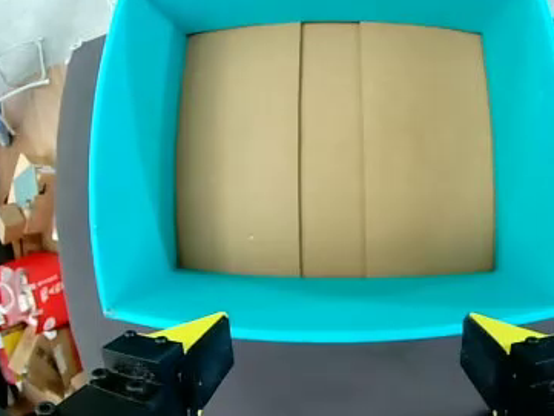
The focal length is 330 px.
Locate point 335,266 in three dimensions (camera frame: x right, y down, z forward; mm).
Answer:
(59, 61, 331)

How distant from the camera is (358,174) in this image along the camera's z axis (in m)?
0.322

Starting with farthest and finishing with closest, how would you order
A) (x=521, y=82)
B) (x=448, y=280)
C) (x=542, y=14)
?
(x=448, y=280)
(x=521, y=82)
(x=542, y=14)

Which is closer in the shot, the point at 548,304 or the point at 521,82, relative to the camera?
the point at 548,304

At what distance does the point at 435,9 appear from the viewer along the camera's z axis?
0.262 m

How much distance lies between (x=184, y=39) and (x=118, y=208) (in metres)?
0.223

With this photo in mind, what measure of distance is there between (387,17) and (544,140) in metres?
0.211

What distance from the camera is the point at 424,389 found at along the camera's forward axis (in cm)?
32.0

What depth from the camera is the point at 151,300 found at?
26.7 centimetres

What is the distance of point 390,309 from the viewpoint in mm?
231

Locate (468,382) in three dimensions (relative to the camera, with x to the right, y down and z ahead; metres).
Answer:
(0.223, 0.223, 0.308)

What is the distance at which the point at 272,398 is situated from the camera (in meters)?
0.359

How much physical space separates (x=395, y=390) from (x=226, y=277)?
0.239 m

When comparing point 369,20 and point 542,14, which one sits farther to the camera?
point 369,20

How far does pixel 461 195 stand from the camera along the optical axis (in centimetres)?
30.0

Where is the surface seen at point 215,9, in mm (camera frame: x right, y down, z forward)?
(-77, -209, 302)

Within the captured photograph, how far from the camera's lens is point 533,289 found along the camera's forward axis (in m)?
0.210

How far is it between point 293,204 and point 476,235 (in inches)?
7.85

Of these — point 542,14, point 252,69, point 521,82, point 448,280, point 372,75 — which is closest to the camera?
point 542,14

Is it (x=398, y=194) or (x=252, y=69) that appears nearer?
(x=398, y=194)

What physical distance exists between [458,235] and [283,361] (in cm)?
24.5

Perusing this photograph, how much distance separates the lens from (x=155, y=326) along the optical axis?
0.227 meters

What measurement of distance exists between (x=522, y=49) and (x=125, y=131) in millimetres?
369
